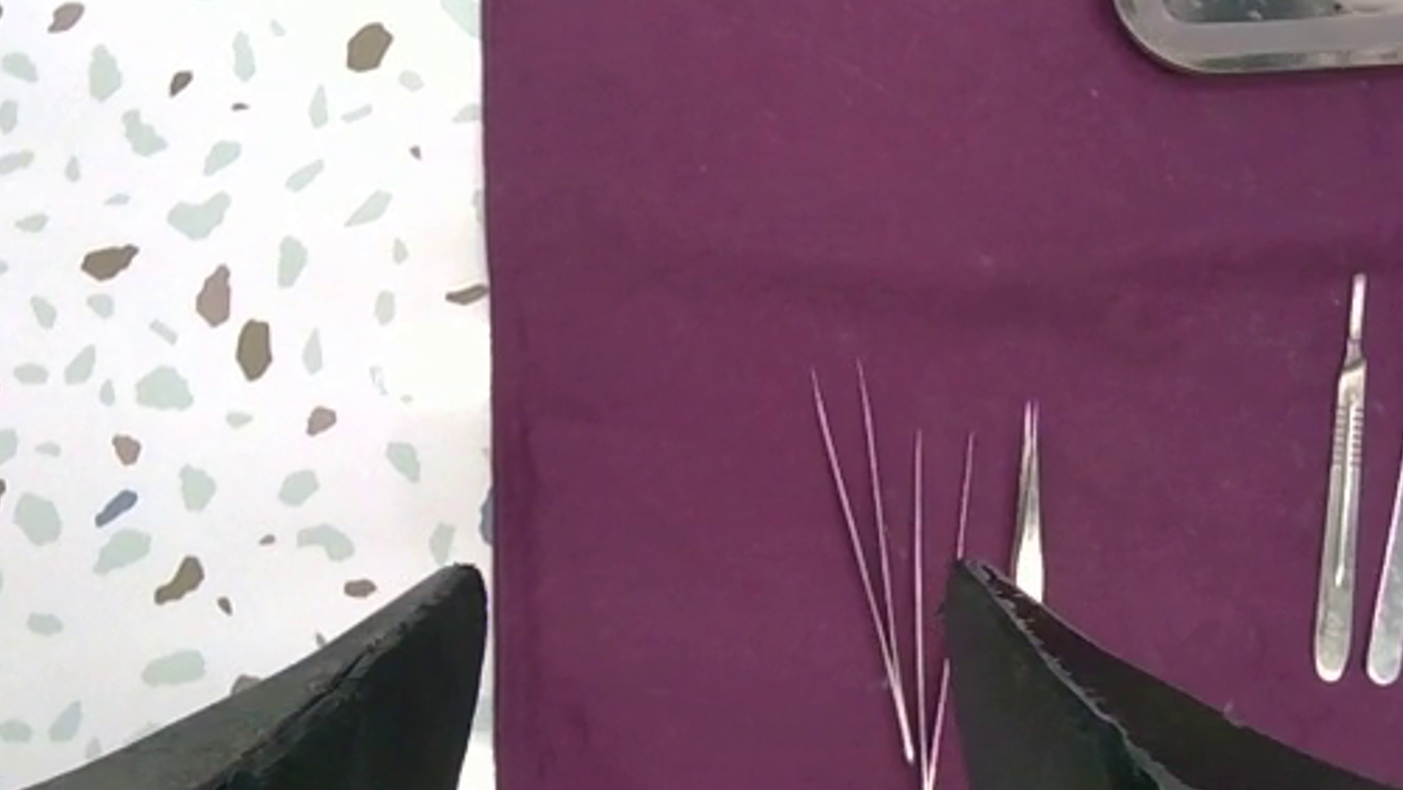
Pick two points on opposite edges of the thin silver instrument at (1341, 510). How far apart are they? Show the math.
Actual size ≈ 13.6 cm
Opposite edges: (1330, 682), (1357, 276)
Apparent size = sqrt((1357 - 1330)^2 + (682 - 276)^2) = 407 px
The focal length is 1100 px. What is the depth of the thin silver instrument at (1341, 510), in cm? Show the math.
Depth = focal length * actual size / apparent size = 1100 * 13.6 / 407 = 36.8 cm
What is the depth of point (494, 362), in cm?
36.7
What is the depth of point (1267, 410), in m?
0.36
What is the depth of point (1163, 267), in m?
0.37
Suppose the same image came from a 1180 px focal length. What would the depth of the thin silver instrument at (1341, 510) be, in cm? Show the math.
Depth = focal length * actual size / apparent size = 1180 * 13.6 / 407 = 39.4 cm
